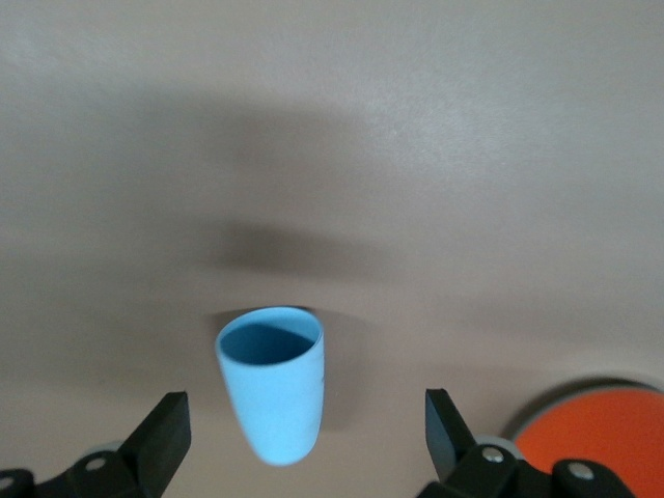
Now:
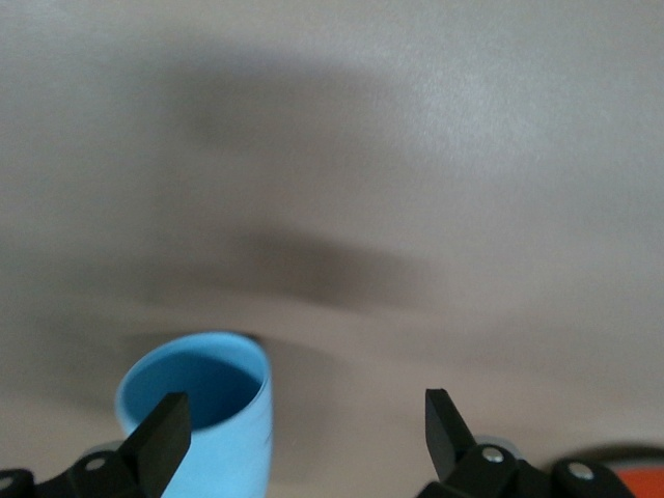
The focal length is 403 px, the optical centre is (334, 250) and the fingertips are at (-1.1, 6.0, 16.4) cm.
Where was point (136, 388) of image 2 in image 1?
[227, 344]
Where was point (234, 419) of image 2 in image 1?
[298, 358]
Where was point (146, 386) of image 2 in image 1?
[234, 344]
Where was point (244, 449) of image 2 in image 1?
[306, 382]
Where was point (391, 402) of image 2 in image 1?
[411, 357]
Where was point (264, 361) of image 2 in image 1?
[317, 325]
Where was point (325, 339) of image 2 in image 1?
[358, 308]
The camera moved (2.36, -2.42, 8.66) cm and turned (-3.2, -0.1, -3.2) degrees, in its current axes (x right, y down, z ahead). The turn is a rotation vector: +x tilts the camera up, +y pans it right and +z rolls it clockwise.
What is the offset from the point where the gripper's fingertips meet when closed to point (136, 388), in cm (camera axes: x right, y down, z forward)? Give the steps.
Match in image 1: (227, 344)
Lens distortion: small
With the camera's turn undone = (227, 344) rotated by (3.2, 0.1, 3.2) degrees = (225, 315)
Parallax in x = 225 - 136 = 89 px
Pixels from centre = 225 - 334 = -109 px
Depth = (focal length · move right - pixels from centre · move ahead) / parallax = (403 · 2.36 - (-109) · 8.66) / 89 = (951.08 - (-943.94)) / 89 = 1895.02 / 89 = 21.3 cm
Right of the camera ≈ -10.6 cm
Down from the camera ≈ 7.4 cm
From the fingertips = (right, down, depth) - fingertips = (-10.6, 7.4, 21.3) - (-1.1, 6.0, 16.4) = (-9.5, 1.4, 4.9) cm
Between the fingers? no
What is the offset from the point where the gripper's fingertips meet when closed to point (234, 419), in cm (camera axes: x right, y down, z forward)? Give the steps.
Match in image 1: (298, 358)
Lens distortion: small
With the camera's turn undone = (298, 358) rotated by (3.2, 0.1, 3.2) degrees = (294, 332)
Parallax in y = 332 - 419 = -87 px
Pixels from centre = 332 - 250 = 82 px
Depth = (focal length · move down - pixels from centre · move ahead) / parallax = (403 · (-2.42) - 82 · 8.66) / (-87) = (-975.26 - 710.12) / (-87) = -1685.38 / (-87) = 19.4 cm
Right of the camera = (x - centre x) · depth / focal length = (234 - 334) · 19.4 / 403 = -4.8 cm
Down from the camera = (y - centre y) · depth / focal length = (419 - 250) · 19.4 / 403 = 8.1 cm
From the fingertips = (right, down, depth) - fingertips = (-4.8, 8.1, 19.4) - (-1.1, 6.0, 16.4) = (-3.7, 2.1, 3.0) cm
Between the fingers? no
